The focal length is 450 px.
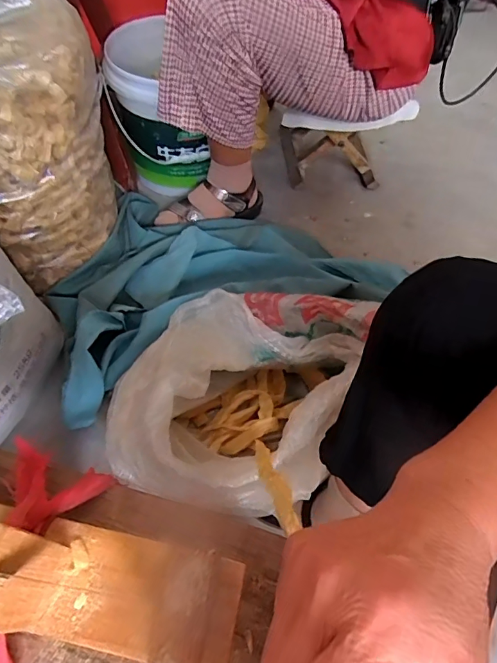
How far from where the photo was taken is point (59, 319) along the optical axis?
2.436 feet

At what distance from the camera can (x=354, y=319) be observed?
0.579 m

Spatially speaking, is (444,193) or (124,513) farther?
(444,193)

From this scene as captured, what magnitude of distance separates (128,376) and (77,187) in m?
0.321

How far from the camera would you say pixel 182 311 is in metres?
0.668

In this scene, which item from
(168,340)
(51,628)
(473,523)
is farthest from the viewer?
(168,340)

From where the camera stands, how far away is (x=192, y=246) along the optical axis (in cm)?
78.9

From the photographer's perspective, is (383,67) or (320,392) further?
(383,67)

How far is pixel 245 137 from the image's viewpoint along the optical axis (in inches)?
30.18

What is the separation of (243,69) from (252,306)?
34.8 cm

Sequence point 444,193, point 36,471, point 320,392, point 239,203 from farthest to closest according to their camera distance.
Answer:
point 444,193 → point 239,203 → point 320,392 → point 36,471

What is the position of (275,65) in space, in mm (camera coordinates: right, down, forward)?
(42, -411, 688)

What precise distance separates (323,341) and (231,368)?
0.136 meters

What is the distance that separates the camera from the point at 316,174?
1037 mm

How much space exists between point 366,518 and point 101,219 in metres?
0.722

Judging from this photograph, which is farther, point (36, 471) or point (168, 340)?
point (168, 340)

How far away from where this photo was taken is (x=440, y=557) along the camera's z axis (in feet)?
0.610

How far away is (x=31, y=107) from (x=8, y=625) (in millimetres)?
593

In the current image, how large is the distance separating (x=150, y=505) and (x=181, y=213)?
691mm

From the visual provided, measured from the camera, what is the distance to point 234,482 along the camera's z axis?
1.563ft

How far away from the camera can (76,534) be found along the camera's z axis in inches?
10.76

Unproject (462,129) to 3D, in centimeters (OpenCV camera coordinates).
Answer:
(58.0, -54.9, 121.1)

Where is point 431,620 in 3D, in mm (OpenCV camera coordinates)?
(66, 104, 160)
